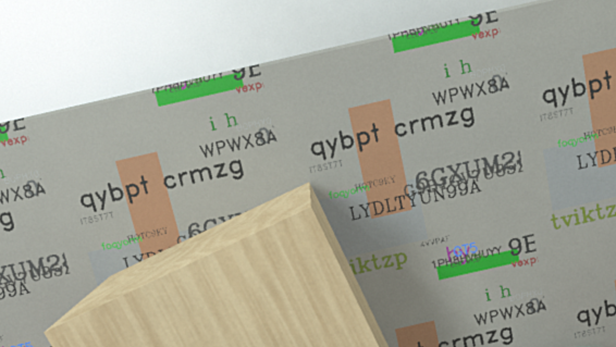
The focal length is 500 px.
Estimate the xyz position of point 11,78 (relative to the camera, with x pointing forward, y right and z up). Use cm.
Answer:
(16.5, -9.7, 3.1)

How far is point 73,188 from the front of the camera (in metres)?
0.12

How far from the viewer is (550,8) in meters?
0.11

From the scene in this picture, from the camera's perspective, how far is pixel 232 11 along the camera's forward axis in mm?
163

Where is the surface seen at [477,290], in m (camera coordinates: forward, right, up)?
(0.119, 0.041, -0.028)

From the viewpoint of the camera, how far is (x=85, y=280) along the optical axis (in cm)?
11.8

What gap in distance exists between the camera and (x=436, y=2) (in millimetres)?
163

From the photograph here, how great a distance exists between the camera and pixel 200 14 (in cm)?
16.3

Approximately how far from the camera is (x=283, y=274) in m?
0.09

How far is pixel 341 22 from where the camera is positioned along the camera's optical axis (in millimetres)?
163

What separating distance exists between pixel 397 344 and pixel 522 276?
3.4 centimetres

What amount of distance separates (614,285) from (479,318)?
3.4 centimetres

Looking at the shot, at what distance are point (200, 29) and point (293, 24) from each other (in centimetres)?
3.0
